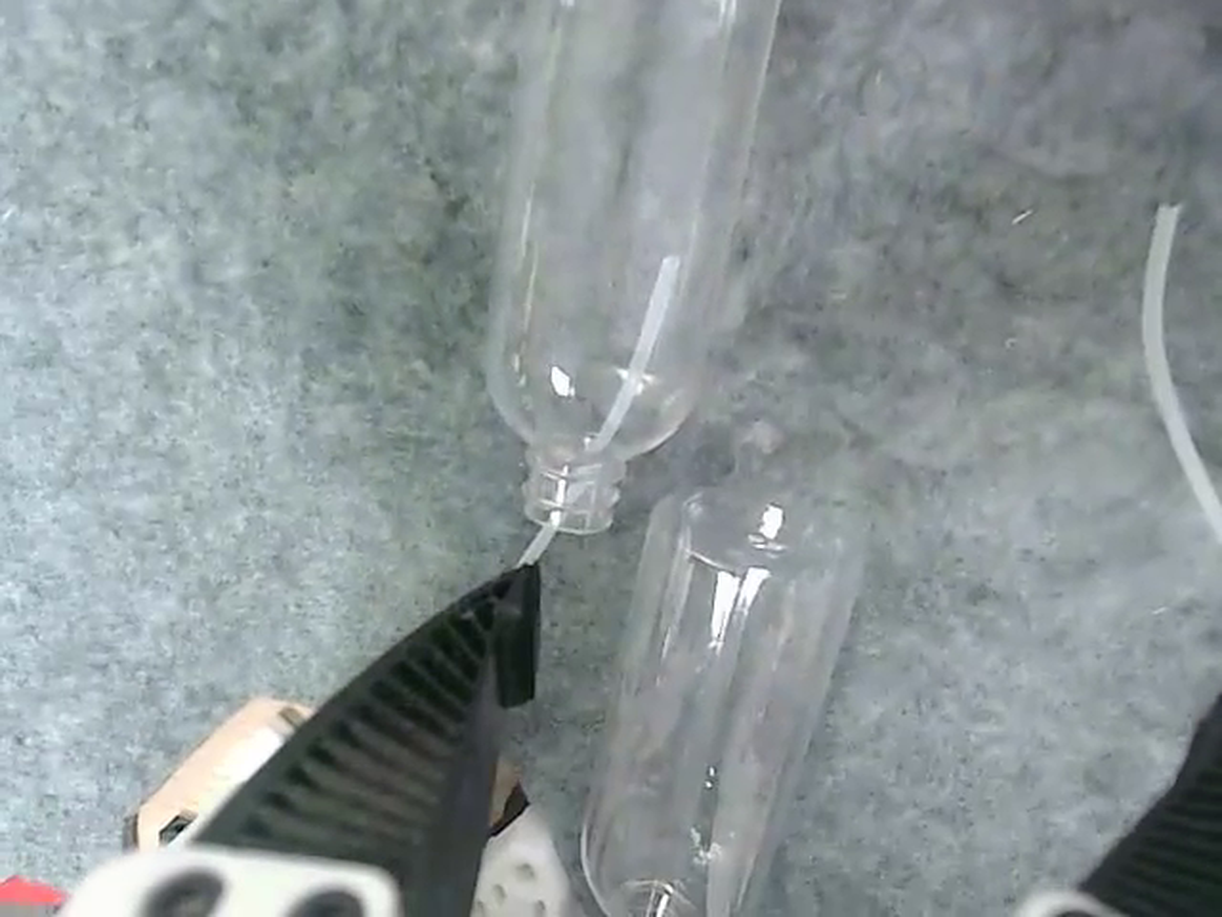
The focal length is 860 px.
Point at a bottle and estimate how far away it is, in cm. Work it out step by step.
Position in the image: (638, 100)
Edge pixels: (502, 236), (724, 275)
Apparent size = sqrt((724 - 502)**2 + (275 - 236)**2) = 225 px
Real size ~ 4.9 cm
Distance = focal length * real size / apparent size = 860 * 4.9 / 225 = 18.7 cm
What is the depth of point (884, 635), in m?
0.189
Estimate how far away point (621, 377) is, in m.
0.189
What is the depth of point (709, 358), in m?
0.184
